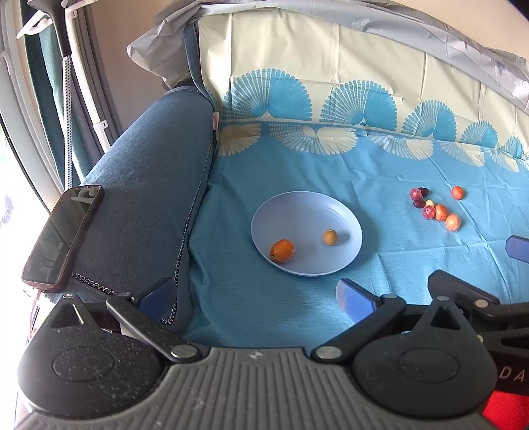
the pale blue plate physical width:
0.201 metres
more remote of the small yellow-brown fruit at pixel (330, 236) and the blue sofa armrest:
the small yellow-brown fruit
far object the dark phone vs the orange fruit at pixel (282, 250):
the orange fruit
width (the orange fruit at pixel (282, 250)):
0.044 metres
